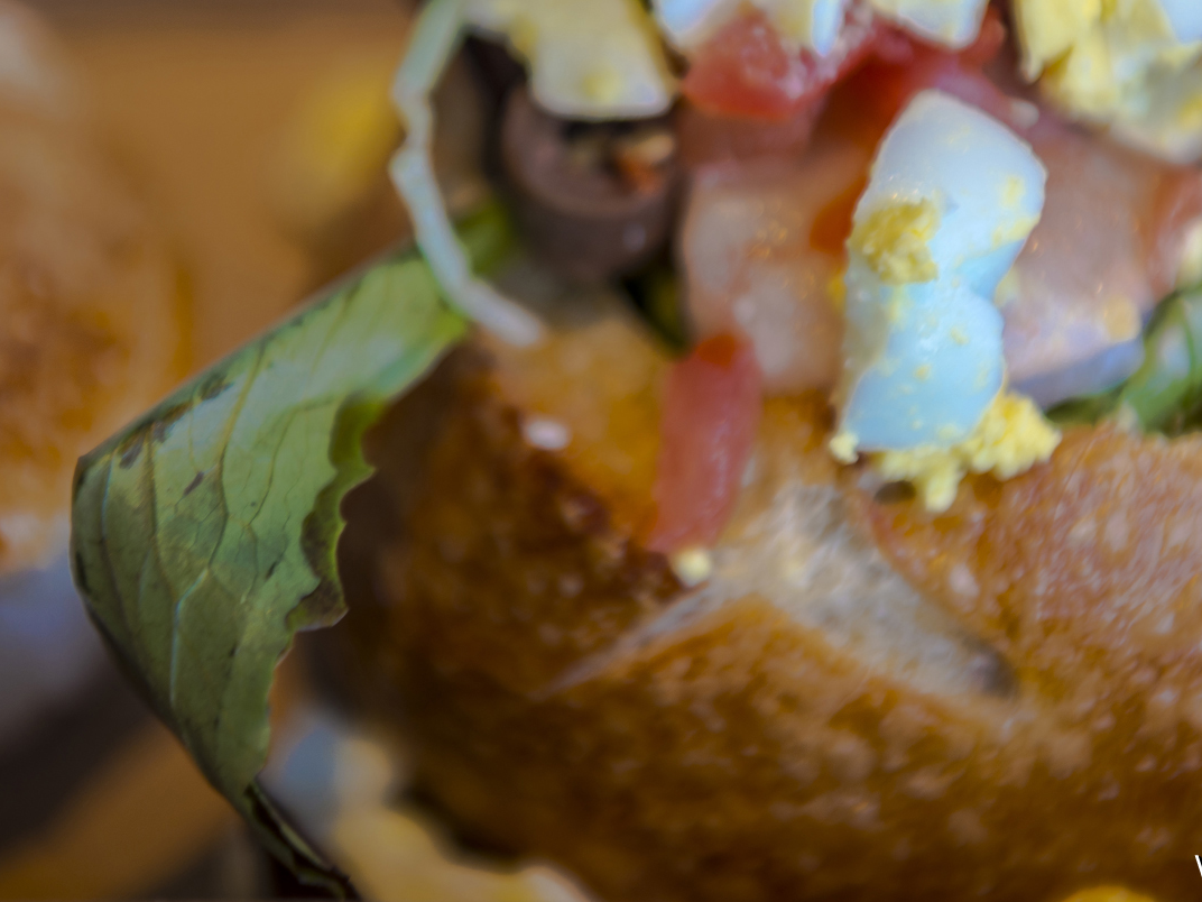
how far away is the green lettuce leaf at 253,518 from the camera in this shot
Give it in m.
0.155 metres
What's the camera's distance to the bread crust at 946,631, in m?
0.162 metres
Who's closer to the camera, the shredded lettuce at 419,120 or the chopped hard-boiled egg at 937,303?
The chopped hard-boiled egg
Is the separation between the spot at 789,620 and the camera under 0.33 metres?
Yes
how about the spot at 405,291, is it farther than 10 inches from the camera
No
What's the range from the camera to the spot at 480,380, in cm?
16.8 centimetres
